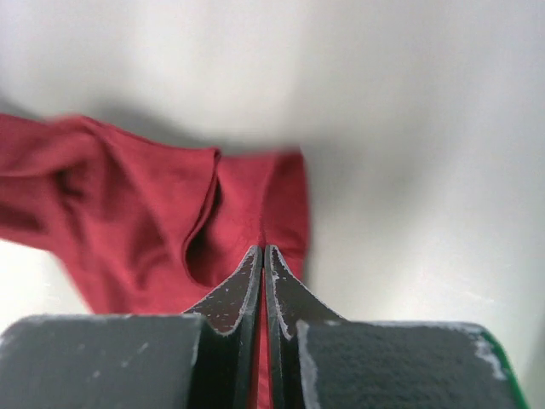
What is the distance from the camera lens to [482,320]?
20.8 cm

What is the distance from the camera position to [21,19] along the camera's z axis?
331mm

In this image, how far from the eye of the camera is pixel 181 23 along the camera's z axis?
0.255m

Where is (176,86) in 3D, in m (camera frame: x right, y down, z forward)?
(-0.077, -0.098, 0.268)

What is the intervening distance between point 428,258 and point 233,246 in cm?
13.4

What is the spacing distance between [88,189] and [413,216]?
26.2 centimetres

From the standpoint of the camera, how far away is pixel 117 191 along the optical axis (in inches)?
11.14

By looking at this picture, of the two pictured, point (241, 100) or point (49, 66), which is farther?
point (49, 66)

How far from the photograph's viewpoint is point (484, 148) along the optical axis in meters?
0.189

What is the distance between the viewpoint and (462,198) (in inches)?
7.82

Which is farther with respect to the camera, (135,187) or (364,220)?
(135,187)

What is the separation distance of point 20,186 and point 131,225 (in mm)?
117

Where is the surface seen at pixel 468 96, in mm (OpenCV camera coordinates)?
(111, -63, 187)

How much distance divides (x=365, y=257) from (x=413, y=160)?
72 millimetres

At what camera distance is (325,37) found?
213 millimetres

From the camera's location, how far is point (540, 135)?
0.177 metres

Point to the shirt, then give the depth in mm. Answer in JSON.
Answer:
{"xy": [154, 213], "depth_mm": 265}

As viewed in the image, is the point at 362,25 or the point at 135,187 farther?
the point at 135,187
